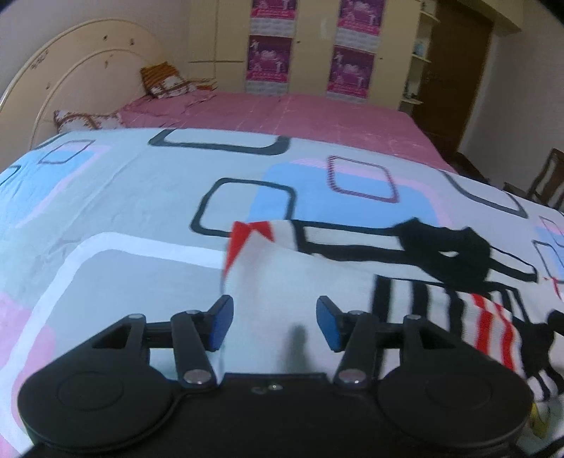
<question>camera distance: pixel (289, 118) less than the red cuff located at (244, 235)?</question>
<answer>No</answer>
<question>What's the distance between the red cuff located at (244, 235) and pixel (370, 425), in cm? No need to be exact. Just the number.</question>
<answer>19</answer>
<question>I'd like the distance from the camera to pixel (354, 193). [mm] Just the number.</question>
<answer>336</answer>
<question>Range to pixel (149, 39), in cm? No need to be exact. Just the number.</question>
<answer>123</answer>
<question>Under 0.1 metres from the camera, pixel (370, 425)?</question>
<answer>Yes</answer>
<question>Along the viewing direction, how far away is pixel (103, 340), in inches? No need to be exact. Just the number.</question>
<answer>3</answer>
